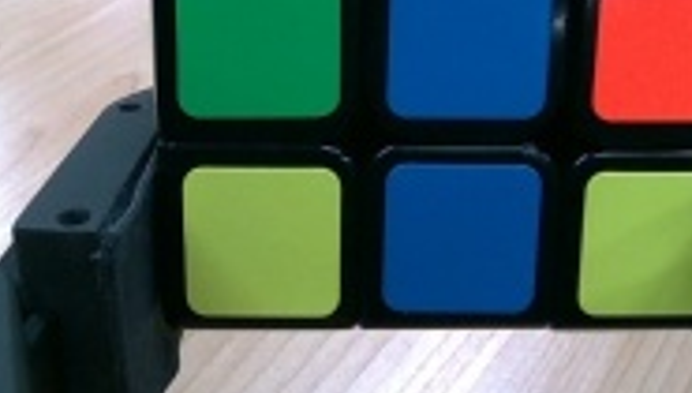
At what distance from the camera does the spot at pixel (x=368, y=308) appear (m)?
0.09 m.
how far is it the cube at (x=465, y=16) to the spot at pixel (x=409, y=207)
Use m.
0.02 m.
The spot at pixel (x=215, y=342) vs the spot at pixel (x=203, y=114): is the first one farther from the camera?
Yes.
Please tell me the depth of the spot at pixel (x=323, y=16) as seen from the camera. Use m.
0.08 m.
